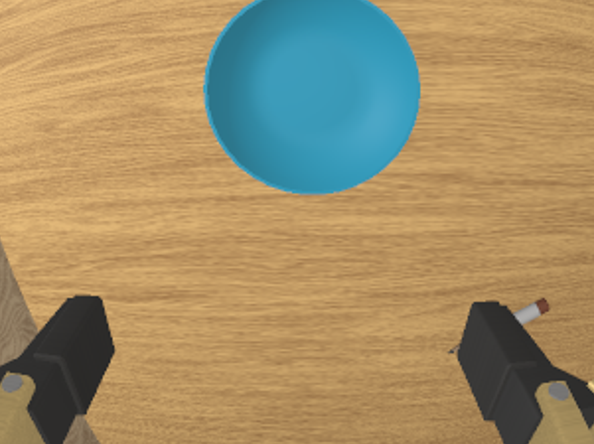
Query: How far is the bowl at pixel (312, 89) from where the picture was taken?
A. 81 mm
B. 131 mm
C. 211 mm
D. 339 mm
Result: D
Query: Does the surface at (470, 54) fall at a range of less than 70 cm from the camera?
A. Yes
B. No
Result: A
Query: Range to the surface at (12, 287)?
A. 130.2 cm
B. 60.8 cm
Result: B
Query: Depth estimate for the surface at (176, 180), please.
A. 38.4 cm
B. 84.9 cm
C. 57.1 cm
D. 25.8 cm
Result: A
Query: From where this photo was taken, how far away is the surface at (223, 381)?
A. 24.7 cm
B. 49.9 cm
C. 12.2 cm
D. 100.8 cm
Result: B
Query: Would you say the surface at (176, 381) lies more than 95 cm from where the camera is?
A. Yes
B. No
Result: B
